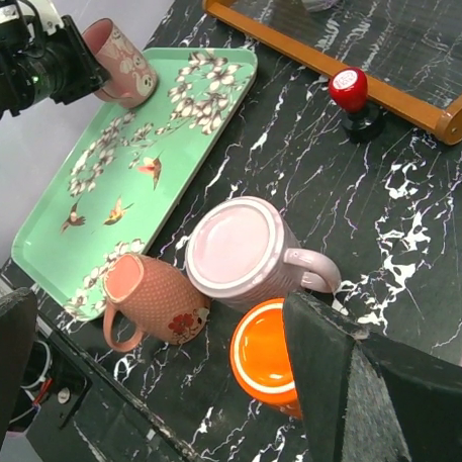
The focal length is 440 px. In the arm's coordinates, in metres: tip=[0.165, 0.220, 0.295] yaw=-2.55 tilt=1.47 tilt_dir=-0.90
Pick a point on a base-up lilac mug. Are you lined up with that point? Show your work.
Base-up lilac mug: pixel (250, 263)
Going straight down, the gripper lands at: (378, 425)
Gap right in the picture ~ -0.054 m
Gap up in the picture ~ 0.127 m
Picture right, in the arm's axes = (cos(yaw), sin(yaw)) = (cos(-2.55), sin(-2.55)) = (-0.830, -0.558)
Picture up, in the arm's axes = (-sin(yaw), cos(yaw)) = (0.558, -0.830)
Move = gap right * picture right + gap up * picture up = -0.054 * (-0.830, -0.558) + 0.127 * (0.558, -0.830) = (0.116, -0.075) m
Target = tip + move = (0.165, 0.220) + (0.116, -0.075) = (0.281, 0.145) m
Distance to move = sqrt(0.116**2 + (-0.075)**2) = 0.138 m
Lined up (within 0.02 m)? 0.138 >= 0.02, so no
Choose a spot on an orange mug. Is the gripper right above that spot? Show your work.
Orange mug: pixel (152, 293)
Going straight down, the gripper lands at: (378, 425)
Gap right in the picture ~ -0.161 m
Gap up in the picture ~ 0.128 m
Picture right, in the arm's axes = (cos(yaw), sin(yaw)) = (cos(-2.55), sin(-2.55)) = (-0.830, -0.558)
Picture up, in the arm's axes = (-sin(yaw), cos(yaw)) = (0.558, -0.830)
Move = gap right * picture right + gap up * picture up = -0.161 * (-0.830, -0.558) + 0.128 * (0.558, -0.830) = (0.205, -0.016) m
Target = tip + move = (0.165, 0.220) + (0.205, -0.016) = (0.370, 0.204) m
Distance to move = sqrt(0.205**2 + (-0.016)**2) = 0.206 m
Lined up (within 0.02 m)? 0.206 >= 0.02, so no
